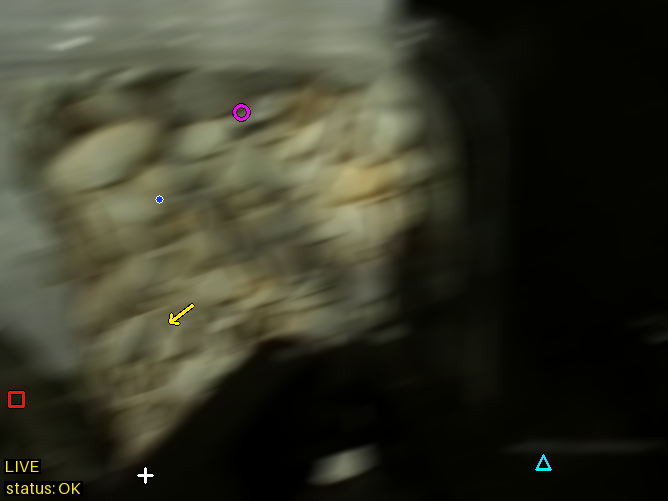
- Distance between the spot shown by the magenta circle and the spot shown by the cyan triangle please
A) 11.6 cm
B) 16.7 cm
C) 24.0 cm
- A
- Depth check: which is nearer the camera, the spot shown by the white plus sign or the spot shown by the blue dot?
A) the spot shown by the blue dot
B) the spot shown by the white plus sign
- B
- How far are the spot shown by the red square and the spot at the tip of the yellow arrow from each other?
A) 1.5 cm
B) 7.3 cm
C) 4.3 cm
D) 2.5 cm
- B
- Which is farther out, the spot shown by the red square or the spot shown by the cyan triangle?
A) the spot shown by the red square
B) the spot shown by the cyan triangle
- A
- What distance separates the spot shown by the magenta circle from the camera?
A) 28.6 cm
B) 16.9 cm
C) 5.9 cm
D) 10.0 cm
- B
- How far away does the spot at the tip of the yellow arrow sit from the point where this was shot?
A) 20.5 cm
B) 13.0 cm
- A
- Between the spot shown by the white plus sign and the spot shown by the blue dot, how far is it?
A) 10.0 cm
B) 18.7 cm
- A
